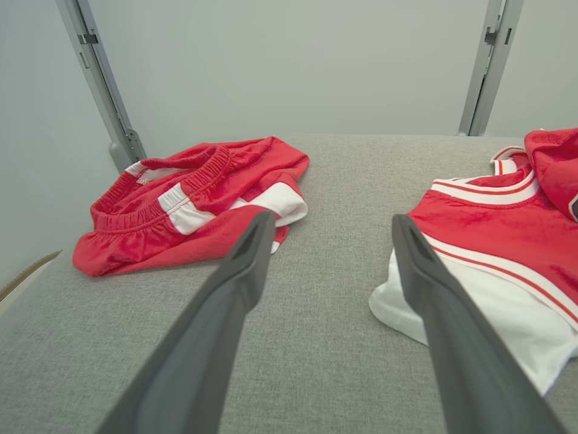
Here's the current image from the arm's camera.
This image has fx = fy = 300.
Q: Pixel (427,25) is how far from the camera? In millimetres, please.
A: 636 mm
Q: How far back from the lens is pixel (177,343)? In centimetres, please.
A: 6.4 cm
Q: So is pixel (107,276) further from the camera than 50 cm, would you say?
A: no
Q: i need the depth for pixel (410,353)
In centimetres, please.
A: 18.4 cm
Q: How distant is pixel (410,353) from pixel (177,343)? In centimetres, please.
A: 16.9 cm
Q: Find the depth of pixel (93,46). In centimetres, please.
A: 77.7 cm
